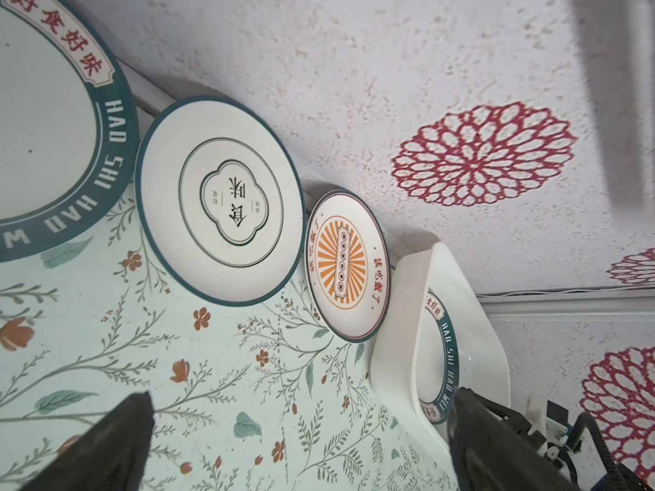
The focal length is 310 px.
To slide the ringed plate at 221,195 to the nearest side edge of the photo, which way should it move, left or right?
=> left
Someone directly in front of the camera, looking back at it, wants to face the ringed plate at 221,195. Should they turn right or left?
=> right
